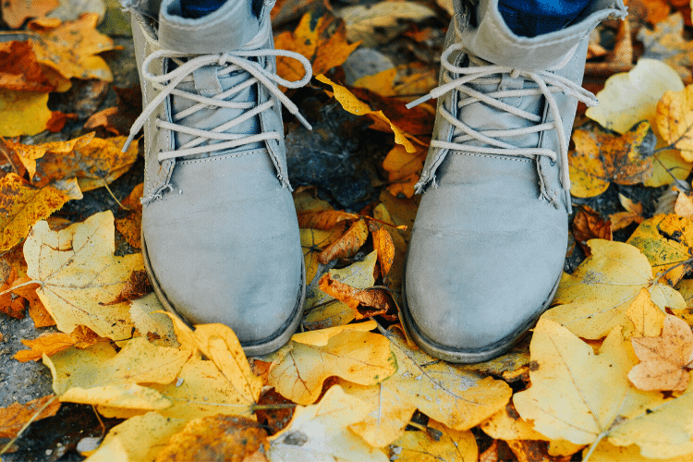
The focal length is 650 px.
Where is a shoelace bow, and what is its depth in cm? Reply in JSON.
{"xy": [217, 100], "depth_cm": 39.3}
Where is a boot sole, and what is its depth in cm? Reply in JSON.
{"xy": [468, 353], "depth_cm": 38.4}
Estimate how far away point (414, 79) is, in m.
0.558
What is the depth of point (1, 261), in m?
0.420
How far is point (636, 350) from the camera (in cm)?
35.6
